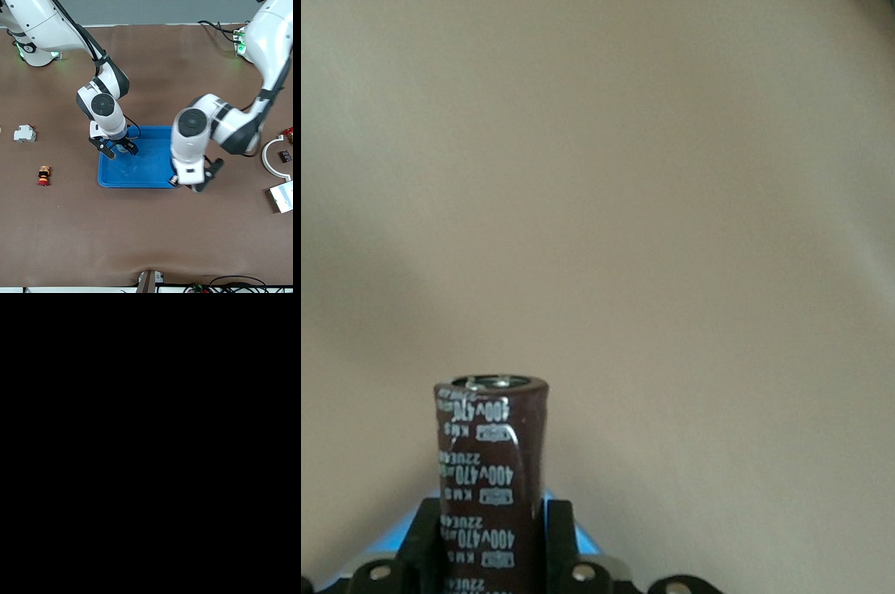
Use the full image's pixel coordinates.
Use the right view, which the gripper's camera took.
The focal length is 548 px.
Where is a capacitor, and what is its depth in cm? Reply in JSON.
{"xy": [490, 486], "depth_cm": 12.9}
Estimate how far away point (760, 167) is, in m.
0.32
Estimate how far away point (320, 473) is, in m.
0.31
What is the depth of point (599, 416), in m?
0.32
